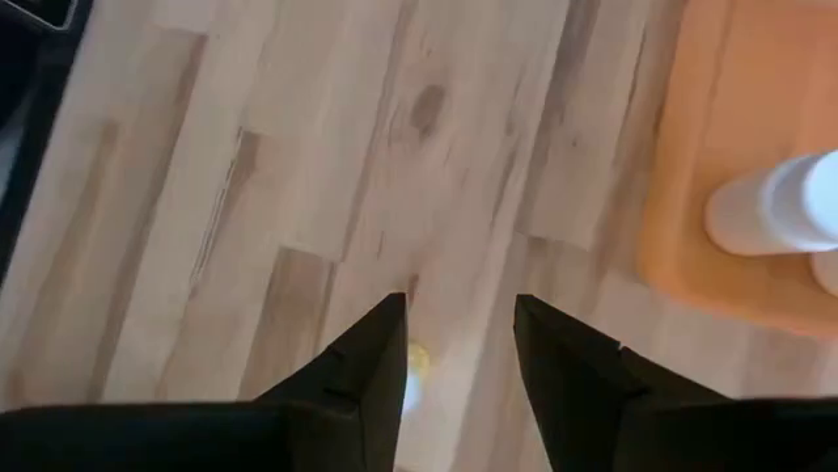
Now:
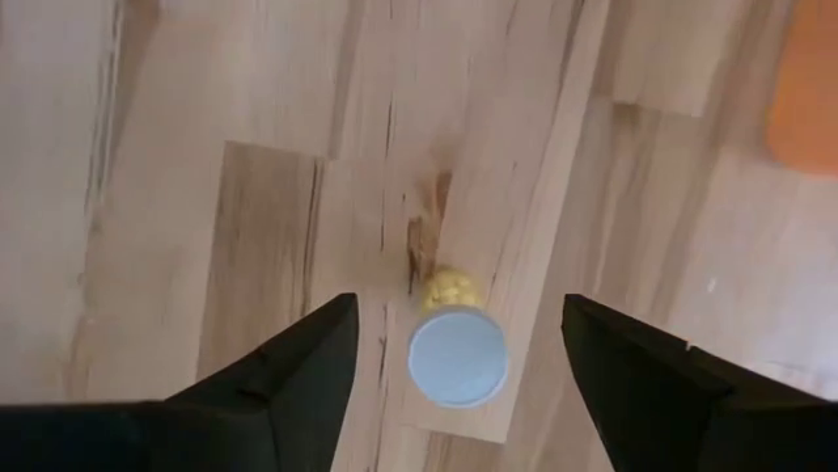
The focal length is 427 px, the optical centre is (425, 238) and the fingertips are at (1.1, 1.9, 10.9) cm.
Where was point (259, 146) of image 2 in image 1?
[299, 250]
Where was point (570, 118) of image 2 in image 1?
[499, 245]
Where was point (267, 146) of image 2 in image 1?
[303, 250]
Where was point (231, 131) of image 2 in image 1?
[283, 240]
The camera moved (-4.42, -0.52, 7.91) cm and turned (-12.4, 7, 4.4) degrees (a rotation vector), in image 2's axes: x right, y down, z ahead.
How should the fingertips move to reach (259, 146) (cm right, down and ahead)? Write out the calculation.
Match in image 1: (299, 250)
Lens distortion: small
Without the rotation = (299, 250) rotated by (12.4, -7, -4.4) degrees = (235, 167)
Shift in x = 235 - 259 = -24 px
Pixels from centre = 235 - 425 = -190 px
Depth = (focal length * move right - pixels from centre * move ahead) / shift = (427 * (-4.42) - (-190) * 7.91) / (-24) = (-1887.34 - (-1502.9)) / (-24) = -384.44 / (-24) = 16.0 cm
Right of the camera = (x - centre x) * depth / focal length = (259 - 425) * 16.0 / 427 = -6.2 cm
Down from the camera = (y - centre y) * depth / focal length = (146 - 238) * 16.0 / 427 = -3.4 cm
From the fingertips = (right, down, depth) - fingertips = (-6.2, -3.4, 16.0) - (1.1, 1.9, 10.9) = (-7.3, -5.3, 5.1) cm
If I closed now, would that point be between the fingertips? no
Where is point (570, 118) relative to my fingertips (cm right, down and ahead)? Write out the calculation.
Match in image 1: (499, 245)
Lens distortion: small
Without the rotation = (499, 245) rotated by (12.4, -7, -4.4) degrees = (444, 148)
Shift in x = 444 - 570 = -126 px
Pixels from centre = 444 - 425 = 19 px
Depth = (focal length * move right - pixels from centre * move ahead) / shift = (427 * (-4.42) - 19 * 7.91) / (-126) = (-1887.34 - 150.29) / (-126) = -2037.63 / (-126) = 16.2 cm
Right of the camera = (x - centre x) * depth / focal length = (570 - 425) * 16.2 / 427 = 5.5 cm
Down from the camera = (y - centre y) * depth / focal length = (118 - 238) * 16.2 / 427 = -4.6 cm
From the fingertips = (right, down, depth) - fingertips = (5.5, -4.6, 16.2) - (1.1, 1.9, 10.9) = (4.4, -6.5, 5.3) cm
If I closed now, would that point be between the fingertips? no
